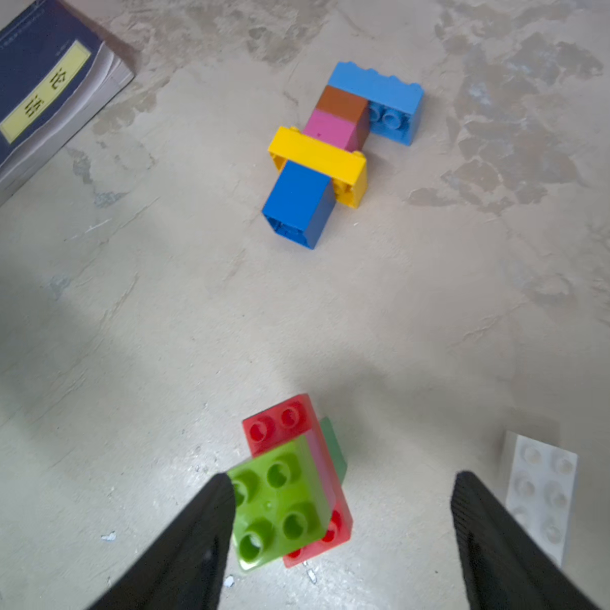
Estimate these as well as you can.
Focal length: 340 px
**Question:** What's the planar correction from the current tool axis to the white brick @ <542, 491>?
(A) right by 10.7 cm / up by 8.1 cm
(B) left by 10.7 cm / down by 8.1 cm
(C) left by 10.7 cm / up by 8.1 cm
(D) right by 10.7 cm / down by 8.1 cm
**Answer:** (D)

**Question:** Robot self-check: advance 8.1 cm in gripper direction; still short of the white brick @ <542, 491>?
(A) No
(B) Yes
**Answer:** (A)

